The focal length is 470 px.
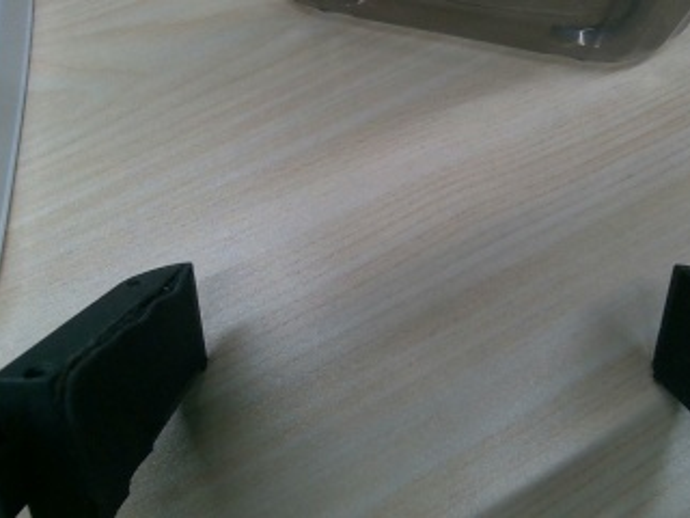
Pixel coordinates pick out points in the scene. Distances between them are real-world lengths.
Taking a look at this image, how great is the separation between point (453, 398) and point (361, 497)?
0.027 metres

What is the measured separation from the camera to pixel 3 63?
0.142 m

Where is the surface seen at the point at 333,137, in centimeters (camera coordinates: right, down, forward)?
(-0.3, -3.3, 12.9)

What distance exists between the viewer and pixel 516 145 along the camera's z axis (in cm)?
12.3

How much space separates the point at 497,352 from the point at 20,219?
4.83 inches

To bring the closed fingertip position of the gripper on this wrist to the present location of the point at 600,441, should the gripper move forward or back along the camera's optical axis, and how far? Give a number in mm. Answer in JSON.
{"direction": "back", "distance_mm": 20}

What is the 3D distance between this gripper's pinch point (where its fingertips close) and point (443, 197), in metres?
0.025

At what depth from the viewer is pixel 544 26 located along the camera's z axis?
136mm

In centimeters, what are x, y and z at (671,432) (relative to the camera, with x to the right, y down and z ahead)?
(6.8, 3.6, 9.1)

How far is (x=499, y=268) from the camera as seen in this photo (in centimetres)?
10.9

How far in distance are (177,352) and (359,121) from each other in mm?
80

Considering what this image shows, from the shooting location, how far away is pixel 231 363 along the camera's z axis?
0.348 ft

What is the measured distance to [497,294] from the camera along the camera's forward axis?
106mm

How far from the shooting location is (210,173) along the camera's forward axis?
0.417ft

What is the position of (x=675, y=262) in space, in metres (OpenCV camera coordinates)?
(0.080, 0.001, 0.106)

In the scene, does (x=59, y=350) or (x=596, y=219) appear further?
(x=596, y=219)

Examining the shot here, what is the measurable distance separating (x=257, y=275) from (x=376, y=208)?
0.110ft

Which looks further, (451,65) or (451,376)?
(451,65)

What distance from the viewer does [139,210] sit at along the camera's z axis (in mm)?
124

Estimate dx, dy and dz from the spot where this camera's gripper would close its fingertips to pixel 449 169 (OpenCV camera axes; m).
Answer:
(0.008, -0.031, 0.009)

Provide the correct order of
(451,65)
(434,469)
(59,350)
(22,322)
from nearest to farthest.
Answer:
(59,350) → (434,469) → (22,322) → (451,65)

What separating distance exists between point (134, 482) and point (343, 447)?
0.138 feet

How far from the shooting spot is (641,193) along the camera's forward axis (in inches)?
4.48

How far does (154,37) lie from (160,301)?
109mm

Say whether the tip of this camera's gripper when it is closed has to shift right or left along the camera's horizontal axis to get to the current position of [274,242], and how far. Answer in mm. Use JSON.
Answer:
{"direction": "left", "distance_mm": 37}

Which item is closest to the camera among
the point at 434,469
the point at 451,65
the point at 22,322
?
the point at 434,469

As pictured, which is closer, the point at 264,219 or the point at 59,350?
the point at 59,350
